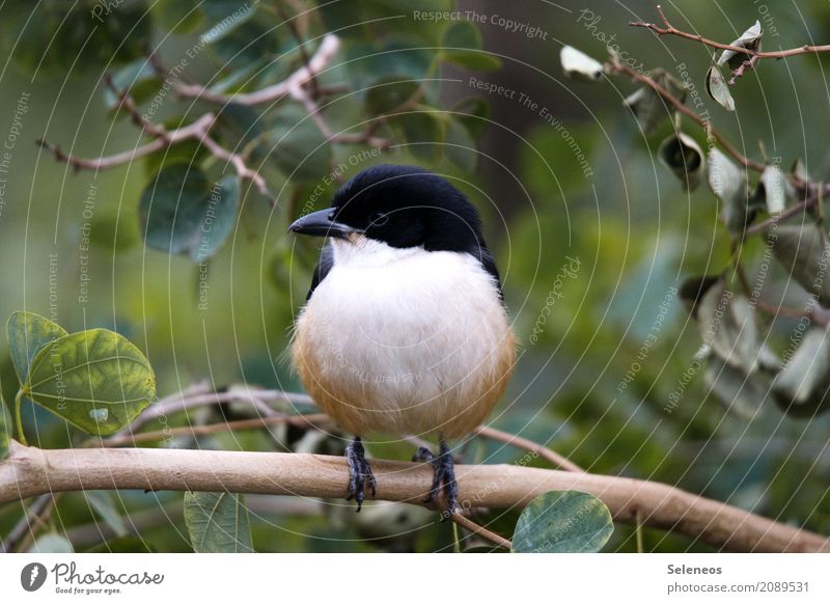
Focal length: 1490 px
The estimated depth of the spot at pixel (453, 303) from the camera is 20.5 in.
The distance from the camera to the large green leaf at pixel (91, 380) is 17.7 in.
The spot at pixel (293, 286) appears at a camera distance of 23.9 in.
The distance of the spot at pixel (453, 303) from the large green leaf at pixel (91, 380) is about 5.2 in.
